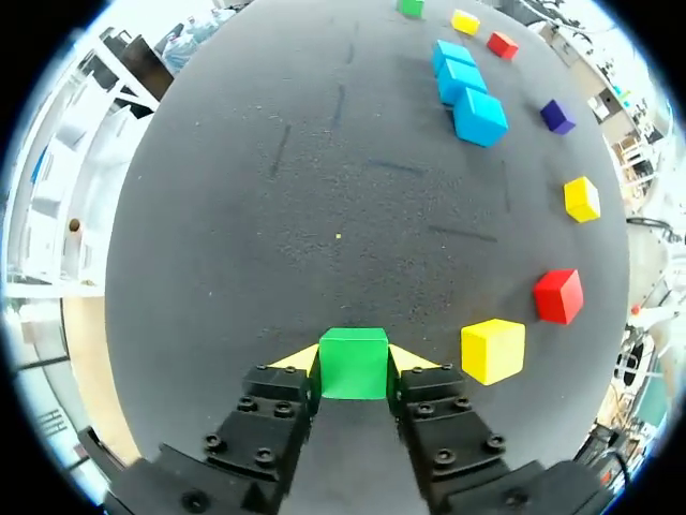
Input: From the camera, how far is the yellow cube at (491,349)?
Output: 4 inches
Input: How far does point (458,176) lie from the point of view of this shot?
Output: 5 inches
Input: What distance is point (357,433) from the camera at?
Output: 5 inches
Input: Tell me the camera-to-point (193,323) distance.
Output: 5 inches
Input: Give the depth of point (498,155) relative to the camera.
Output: 5 inches
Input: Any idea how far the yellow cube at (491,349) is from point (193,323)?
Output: 7 inches
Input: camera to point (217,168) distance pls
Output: 5 inches
